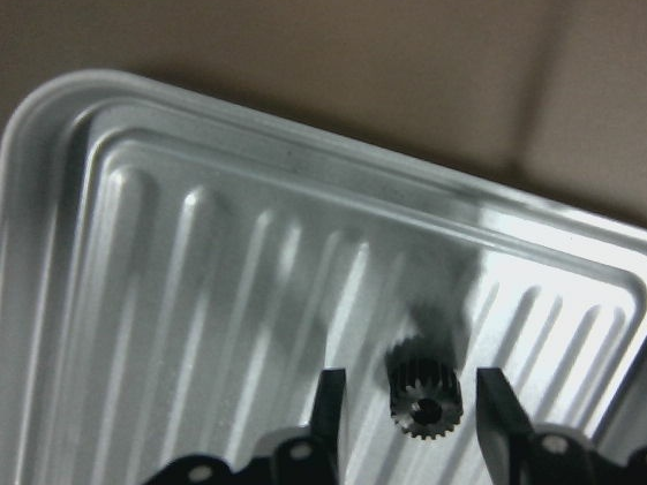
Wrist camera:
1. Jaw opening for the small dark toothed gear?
2.0 centimetres, roughly.
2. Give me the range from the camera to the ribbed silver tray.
About 15.0 centimetres.
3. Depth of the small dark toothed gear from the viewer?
It's 15.6 centimetres away.
